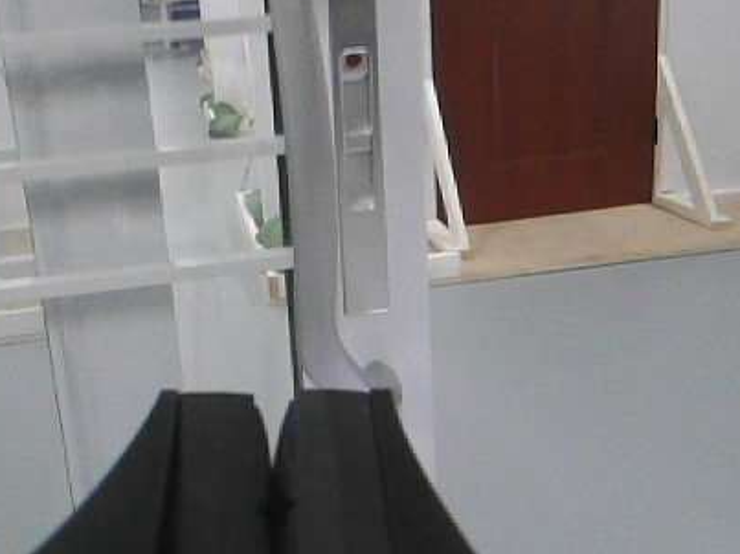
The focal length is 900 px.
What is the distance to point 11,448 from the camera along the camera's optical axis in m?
0.54

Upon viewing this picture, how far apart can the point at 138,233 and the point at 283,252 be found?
84mm

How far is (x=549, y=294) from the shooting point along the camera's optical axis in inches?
107.83

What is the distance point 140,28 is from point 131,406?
0.723 feet

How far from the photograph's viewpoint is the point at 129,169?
1.619ft

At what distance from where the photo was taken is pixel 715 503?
172.0cm

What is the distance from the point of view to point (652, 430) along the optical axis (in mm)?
1976

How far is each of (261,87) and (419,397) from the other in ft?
0.70

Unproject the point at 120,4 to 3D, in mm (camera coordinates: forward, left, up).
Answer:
(469, 133, 146)

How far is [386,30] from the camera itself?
491mm

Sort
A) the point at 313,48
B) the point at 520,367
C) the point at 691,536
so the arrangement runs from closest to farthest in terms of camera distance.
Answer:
the point at 313,48 → the point at 691,536 → the point at 520,367

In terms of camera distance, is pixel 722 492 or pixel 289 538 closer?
pixel 289 538

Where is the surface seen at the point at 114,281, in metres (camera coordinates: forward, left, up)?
(0.508, 0.145, -0.003)

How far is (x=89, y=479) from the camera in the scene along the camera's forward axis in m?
0.54

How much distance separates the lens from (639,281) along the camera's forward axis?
2.80 m

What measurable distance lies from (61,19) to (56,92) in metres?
0.04

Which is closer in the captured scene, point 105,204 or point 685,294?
point 105,204

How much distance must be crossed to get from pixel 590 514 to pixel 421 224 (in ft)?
4.24

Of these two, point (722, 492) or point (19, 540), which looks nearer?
point (19, 540)

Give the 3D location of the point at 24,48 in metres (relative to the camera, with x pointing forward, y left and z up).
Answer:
(0.466, 0.184, 0.122)

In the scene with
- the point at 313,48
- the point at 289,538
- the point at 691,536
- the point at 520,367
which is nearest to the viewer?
the point at 289,538

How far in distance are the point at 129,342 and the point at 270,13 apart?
0.672ft

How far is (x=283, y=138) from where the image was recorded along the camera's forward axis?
0.49 meters
